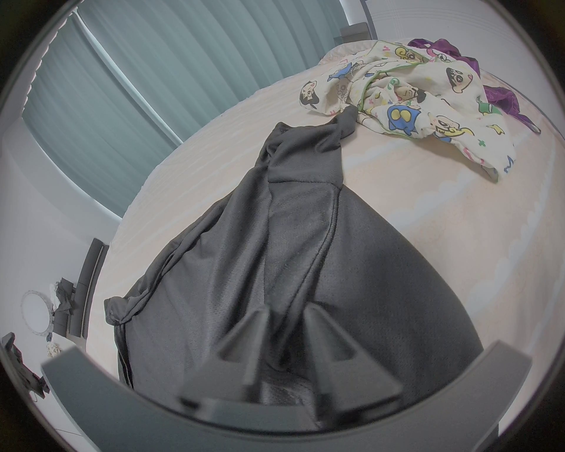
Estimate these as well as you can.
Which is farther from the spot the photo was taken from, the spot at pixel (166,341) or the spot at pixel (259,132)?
the spot at pixel (259,132)
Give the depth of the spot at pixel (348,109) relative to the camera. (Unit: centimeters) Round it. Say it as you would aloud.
sixteen centimetres
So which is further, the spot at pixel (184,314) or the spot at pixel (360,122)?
the spot at pixel (360,122)
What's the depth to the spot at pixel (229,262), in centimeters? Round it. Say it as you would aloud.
twelve centimetres
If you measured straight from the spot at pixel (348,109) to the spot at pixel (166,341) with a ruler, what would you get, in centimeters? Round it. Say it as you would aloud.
thirty-six centimetres
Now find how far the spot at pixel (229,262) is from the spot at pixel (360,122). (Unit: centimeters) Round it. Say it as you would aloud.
twenty-three centimetres
